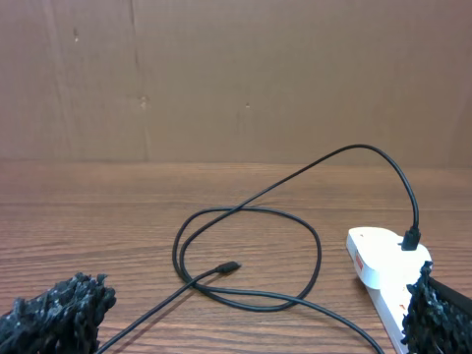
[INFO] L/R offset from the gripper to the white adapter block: right by 122 mm
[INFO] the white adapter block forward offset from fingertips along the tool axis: 165 mm
